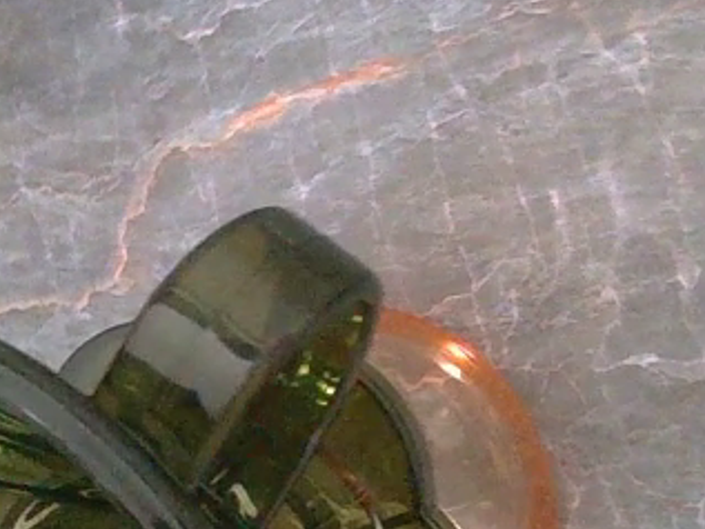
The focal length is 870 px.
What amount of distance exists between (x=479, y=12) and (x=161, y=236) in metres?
0.11

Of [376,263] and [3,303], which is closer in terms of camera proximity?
[376,263]

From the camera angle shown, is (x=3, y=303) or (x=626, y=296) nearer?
(x=626, y=296)

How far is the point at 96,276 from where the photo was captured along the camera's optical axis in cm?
26.5

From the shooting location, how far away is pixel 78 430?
0.220 feet

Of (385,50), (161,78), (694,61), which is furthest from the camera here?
(161,78)

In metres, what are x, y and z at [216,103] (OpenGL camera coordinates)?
(-0.039, 0.046, -0.252)

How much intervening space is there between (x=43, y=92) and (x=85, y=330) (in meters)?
0.08

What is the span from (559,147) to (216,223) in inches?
3.81

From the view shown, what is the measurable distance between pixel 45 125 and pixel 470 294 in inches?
5.70

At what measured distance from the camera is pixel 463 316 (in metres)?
0.23

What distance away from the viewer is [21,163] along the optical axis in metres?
0.28

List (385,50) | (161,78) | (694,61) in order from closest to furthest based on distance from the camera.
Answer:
(694,61) < (385,50) < (161,78)

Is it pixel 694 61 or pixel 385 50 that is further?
pixel 385 50

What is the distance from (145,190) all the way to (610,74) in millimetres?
133

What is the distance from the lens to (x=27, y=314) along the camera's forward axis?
10.79 inches

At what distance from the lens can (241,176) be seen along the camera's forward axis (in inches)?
9.80

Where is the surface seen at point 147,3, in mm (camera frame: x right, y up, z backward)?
(-61, 77, -260)

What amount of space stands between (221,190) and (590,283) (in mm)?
105

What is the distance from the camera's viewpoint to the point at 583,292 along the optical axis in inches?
8.55

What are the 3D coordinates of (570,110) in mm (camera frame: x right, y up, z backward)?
(53, 37, -219)

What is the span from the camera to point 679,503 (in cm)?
20.9

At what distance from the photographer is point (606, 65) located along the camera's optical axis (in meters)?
0.22
